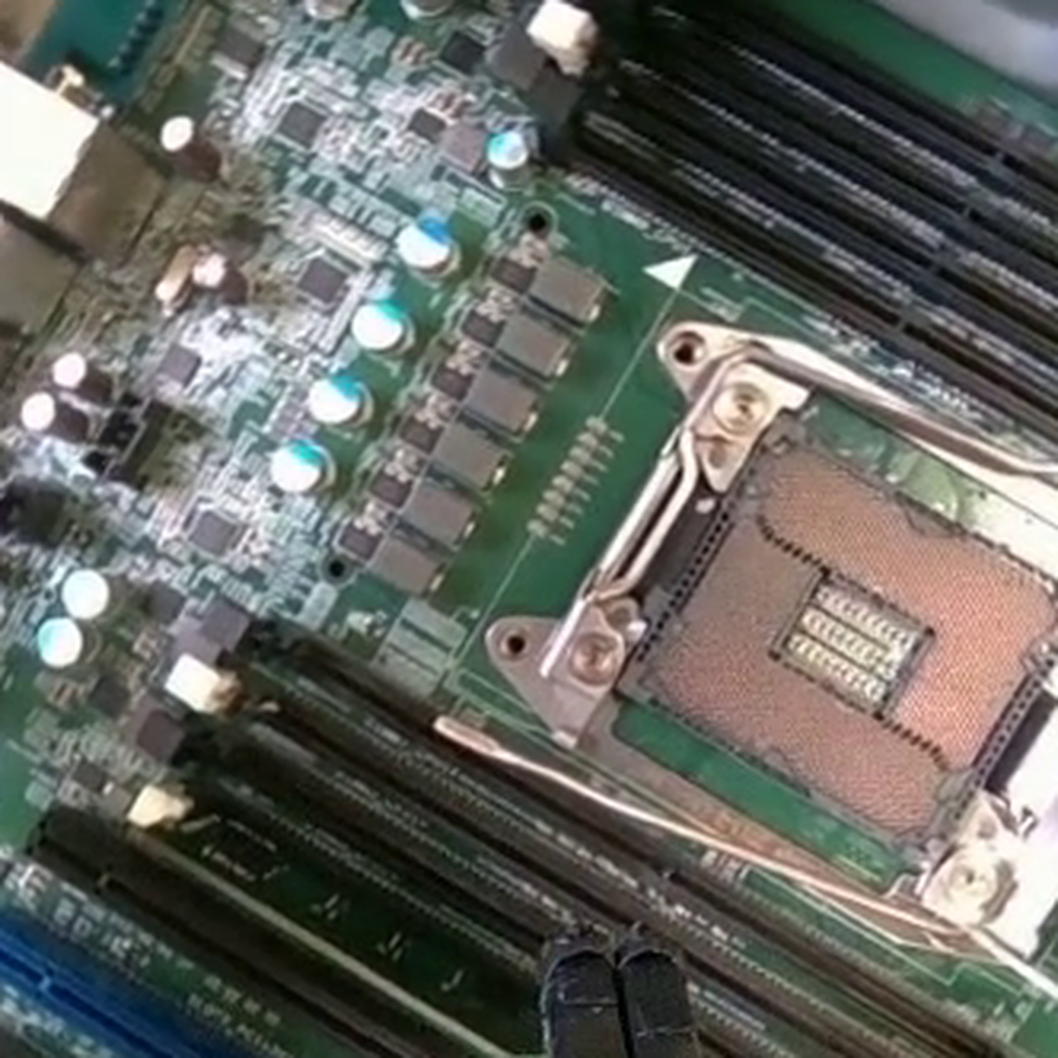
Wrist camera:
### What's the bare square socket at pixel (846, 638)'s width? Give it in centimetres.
5.7 centimetres

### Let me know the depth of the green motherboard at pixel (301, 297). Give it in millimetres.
211 millimetres

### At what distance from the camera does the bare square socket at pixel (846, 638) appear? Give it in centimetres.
20.4 centimetres

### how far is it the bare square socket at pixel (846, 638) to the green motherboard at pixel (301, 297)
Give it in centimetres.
10.7 centimetres

